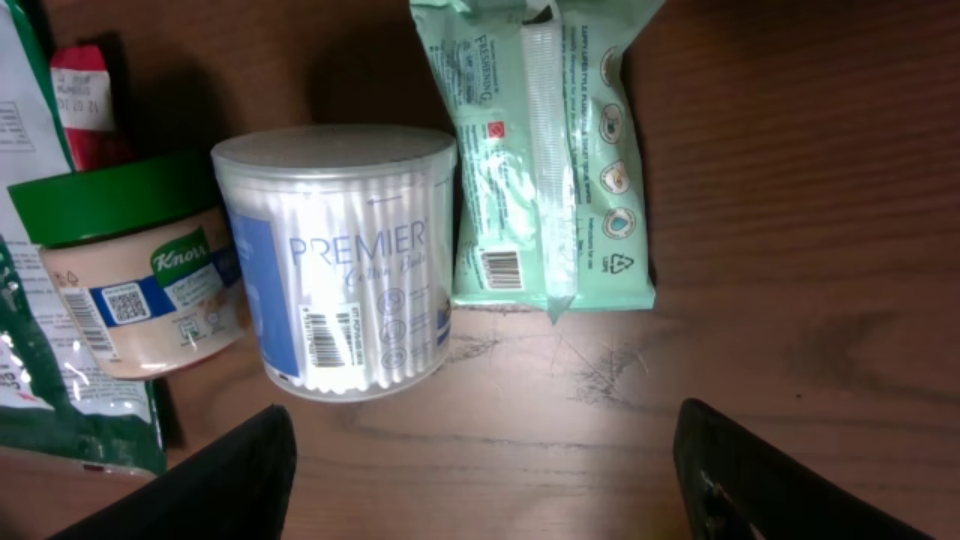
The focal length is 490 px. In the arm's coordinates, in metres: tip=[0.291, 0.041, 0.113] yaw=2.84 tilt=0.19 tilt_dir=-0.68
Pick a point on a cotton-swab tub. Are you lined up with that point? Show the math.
Cotton-swab tub: pixel (338, 261)
Going straight down, the gripper lands at: (522, 266)
Gap right in the picture: about -0.051 m
Gap up in the picture: about 0.017 m
Picture right, in the arm's axes = (cos(yaw), sin(yaw)) = (cos(2.84), sin(2.84)) = (-0.955, 0.297)
Picture up, in the arm's axes = (-sin(yaw), cos(yaw)) = (-0.297, -0.955)
Move = gap right * picture right + gap up * picture up = -0.051 * (-0.955, 0.297) + 0.017 * (-0.297, -0.955) = (0.044, -0.031) m
Target = tip + move = (0.291, 0.041) + (0.044, -0.031) = (0.335, 0.010) m
Distance to move = sqrt(0.044^2 + (-0.031)^2) = 0.054 m
Lined up (within 0.02 m)? 0.054 >= 0.02, so no
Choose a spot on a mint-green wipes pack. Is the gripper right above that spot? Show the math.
Mint-green wipes pack: pixel (548, 150)
Going straight down, the gripper lands at: (522, 266)
Gap right in the picture: about 0.008 m
Gap up in the picture: about 0.046 m
Picture right, in the arm's axes = (cos(yaw), sin(yaw)) = (cos(2.84), sin(2.84)) = (-0.955, 0.297)
Picture up, in the arm's axes = (-sin(yaw), cos(yaw)) = (-0.297, -0.955)
Move = gap right * picture right + gap up * picture up = 0.008 * (-0.955, 0.297) + 0.046 * (-0.297, -0.955) = (-0.021, -0.042) m
Target = tip + move = (0.291, 0.041) + (-0.021, -0.042) = (0.270, -0.001) m
Distance to move = sqrt((-0.021)^2 + (-0.042)^2) = 0.047 m
Lined up (within 0.02 m)? 0.047 >= 0.02, so no
